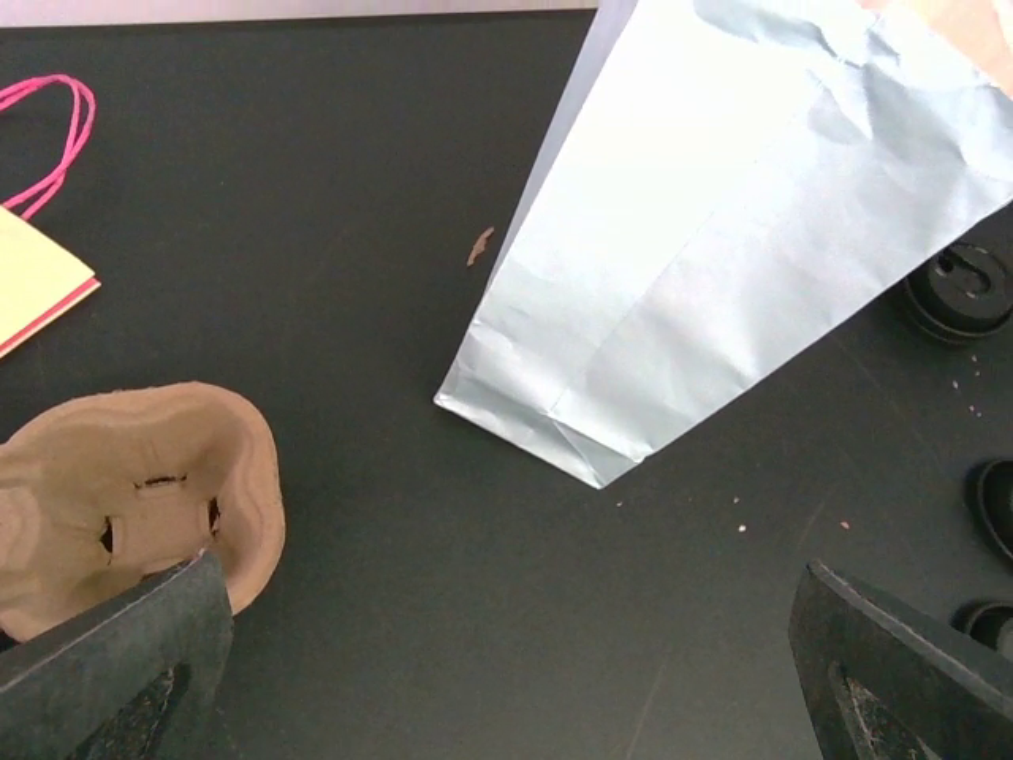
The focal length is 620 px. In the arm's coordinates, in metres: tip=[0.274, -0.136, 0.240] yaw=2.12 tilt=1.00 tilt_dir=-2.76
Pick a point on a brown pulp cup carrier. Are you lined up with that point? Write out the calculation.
Brown pulp cup carrier: at (128, 482)
Spot straight below the gripper: (393, 698)
Error right in the image ≈ -0.131 m
Error up in the image ≈ 0.083 m
Image right, in the arm's axes = (cos(yaw), sin(yaw)) = (cos(2.12), sin(2.12)) = (-0.522, 0.853)
Image up, in the arm's axes = (-sin(yaw), cos(yaw)) = (-0.853, -0.522)
Move = error right · image right + error up · image up = -0.131 · (-0.522, 0.853) + 0.083 · (-0.853, -0.522) = (-0.002, -0.155) m
Goal = tip + move = (0.274, -0.136) + (-0.002, -0.155) = (0.272, -0.291) m
Distance to move = √((-0.002)² + (-0.155)²) = 0.155 m
Lined up (within 0.02 m)? 0.155 ≥ 0.02, so no
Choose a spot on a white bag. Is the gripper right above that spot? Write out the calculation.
White bag: at (754, 162)
Spot straight below the gripper: (393, 698)
Error right in the image ≈ 0.076 m
Error up in the image ≈ 0.132 m
Image right, in the arm's axes = (cos(yaw), sin(yaw)) = (cos(2.12), sin(2.12)) = (-0.522, 0.853)
Image up, in the arm's axes = (-sin(yaw), cos(yaw)) = (-0.853, -0.522)
Move = error right · image right + error up · image up = 0.076 · (-0.522, 0.853) + 0.132 · (-0.853, -0.522) = (-0.152, -0.004) m
Goal = tip + move = (0.274, -0.136) + (-0.152, -0.004) = (0.122, -0.140) m
Distance to move = √((-0.152)² + (-0.004)²) = 0.152 m
Lined up (within 0.02 m)? 0.152 ≥ 0.02, so no
